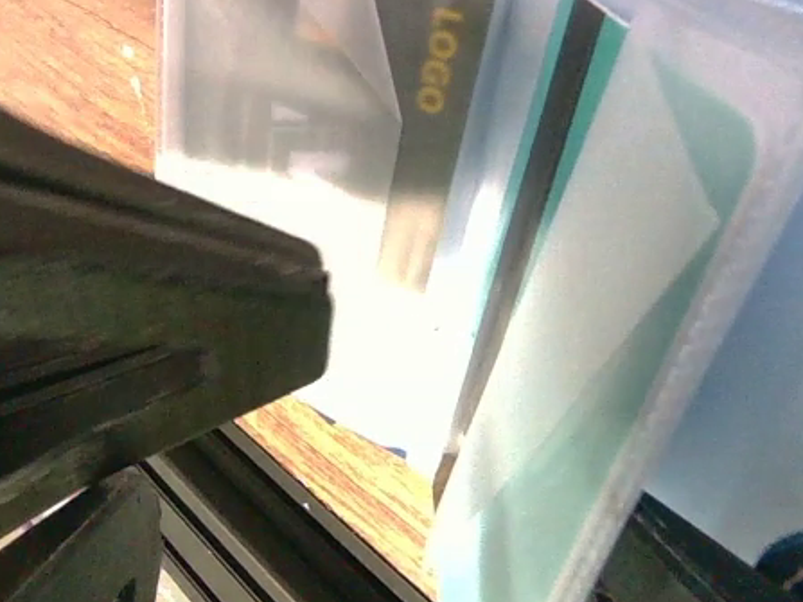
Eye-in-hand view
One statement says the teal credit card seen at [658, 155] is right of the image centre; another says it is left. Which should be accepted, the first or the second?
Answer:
the first
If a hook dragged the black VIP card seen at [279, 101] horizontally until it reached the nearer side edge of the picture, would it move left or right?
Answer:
left
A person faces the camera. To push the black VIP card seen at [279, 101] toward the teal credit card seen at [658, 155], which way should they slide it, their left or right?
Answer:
left
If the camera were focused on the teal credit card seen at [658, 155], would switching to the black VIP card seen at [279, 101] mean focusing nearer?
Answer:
no
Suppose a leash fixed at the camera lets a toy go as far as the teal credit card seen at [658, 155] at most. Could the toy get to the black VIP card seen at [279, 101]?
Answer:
no
